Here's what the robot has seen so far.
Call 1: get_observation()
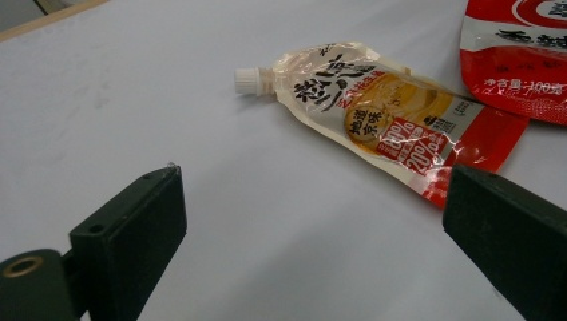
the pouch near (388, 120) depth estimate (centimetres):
16.3
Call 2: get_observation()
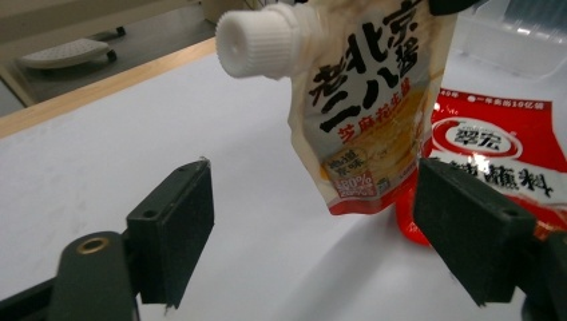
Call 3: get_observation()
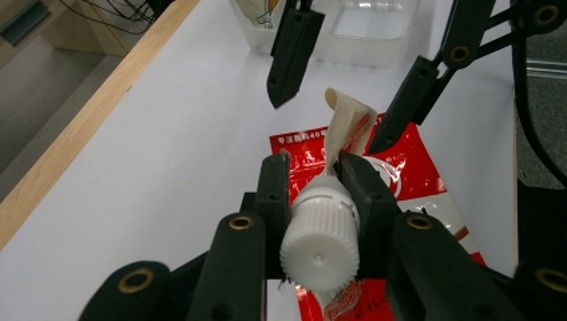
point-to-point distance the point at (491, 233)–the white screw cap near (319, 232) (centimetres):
24.8
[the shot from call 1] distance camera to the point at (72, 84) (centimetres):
25.0
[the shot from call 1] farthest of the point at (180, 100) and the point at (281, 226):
point at (180, 100)
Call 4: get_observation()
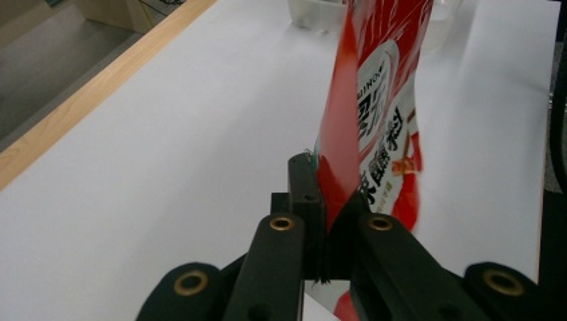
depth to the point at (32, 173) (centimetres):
32.8
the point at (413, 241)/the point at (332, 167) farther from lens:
point at (332, 167)
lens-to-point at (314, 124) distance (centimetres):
32.6
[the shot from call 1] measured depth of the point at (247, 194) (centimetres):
16.7
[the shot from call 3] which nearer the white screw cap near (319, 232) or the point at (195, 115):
white screw cap near (319, 232)
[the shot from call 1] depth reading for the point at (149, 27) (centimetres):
29.4
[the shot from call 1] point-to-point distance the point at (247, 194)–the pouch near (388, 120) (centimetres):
9.1
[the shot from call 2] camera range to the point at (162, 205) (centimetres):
6.8
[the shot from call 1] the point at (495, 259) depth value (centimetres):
7.5
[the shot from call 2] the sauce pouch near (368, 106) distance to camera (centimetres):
12.9
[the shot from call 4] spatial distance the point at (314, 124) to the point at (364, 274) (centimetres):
26.4
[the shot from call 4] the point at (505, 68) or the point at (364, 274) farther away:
point at (505, 68)
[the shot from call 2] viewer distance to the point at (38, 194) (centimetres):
27.0
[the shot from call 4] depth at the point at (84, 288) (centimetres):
25.0
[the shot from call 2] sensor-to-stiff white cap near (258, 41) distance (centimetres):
8.5
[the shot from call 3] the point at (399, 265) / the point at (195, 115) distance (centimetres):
35.5
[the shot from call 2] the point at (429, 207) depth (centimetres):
9.1
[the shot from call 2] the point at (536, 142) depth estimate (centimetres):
29.2
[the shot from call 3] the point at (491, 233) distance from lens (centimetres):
24.7
